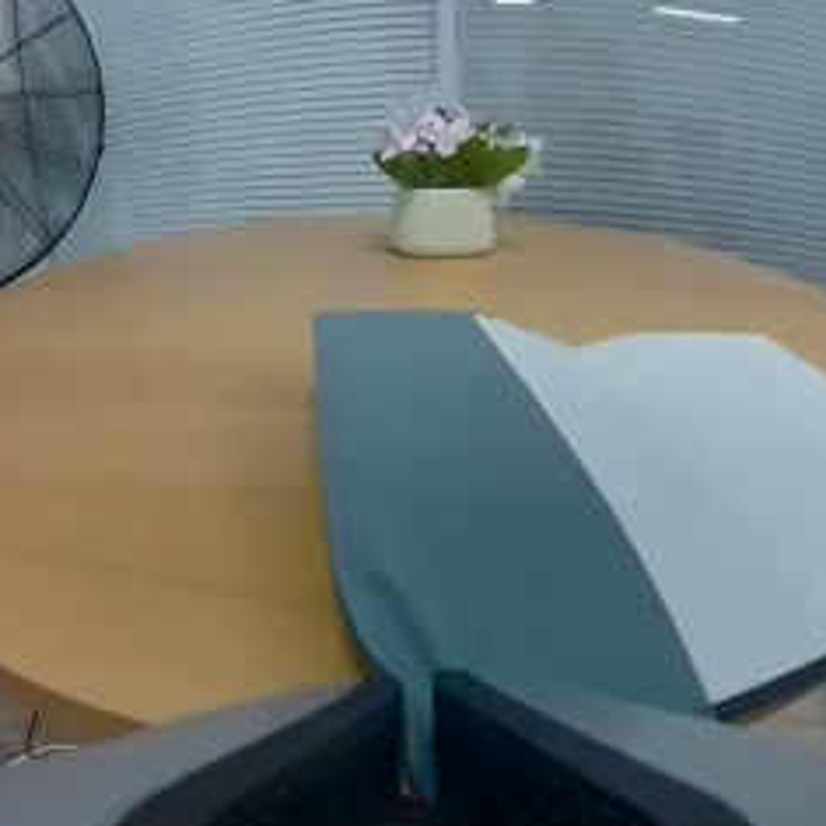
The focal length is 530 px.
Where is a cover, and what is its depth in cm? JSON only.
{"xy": [470, 495], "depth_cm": 16.0}
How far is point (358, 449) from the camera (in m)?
0.179
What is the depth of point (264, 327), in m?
0.369
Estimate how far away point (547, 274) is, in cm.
51.6
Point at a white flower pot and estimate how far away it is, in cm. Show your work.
Pixel: (446, 201)
Opposite edges: (393, 224), (495, 224)
Size in the image = 495 - 393 = 102 px
True size ≈ 11.7 cm
Distance from the camera = focal length · true size / size in the image = 530 · 11.7 / 102 = 60.8 cm
